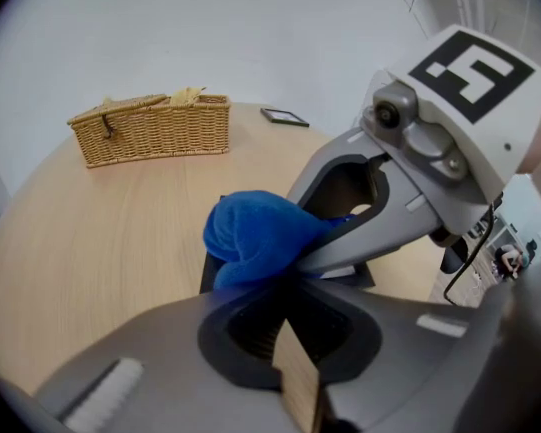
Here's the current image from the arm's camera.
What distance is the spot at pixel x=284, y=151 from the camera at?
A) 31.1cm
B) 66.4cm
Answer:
A
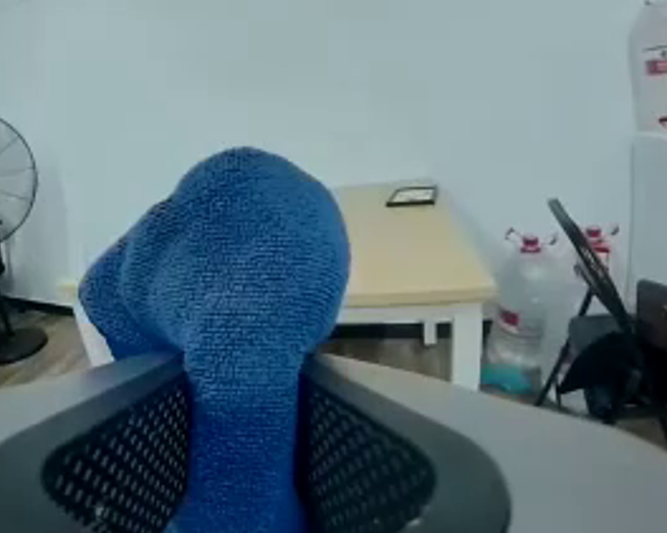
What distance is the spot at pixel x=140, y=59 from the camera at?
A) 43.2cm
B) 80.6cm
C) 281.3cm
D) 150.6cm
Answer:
D
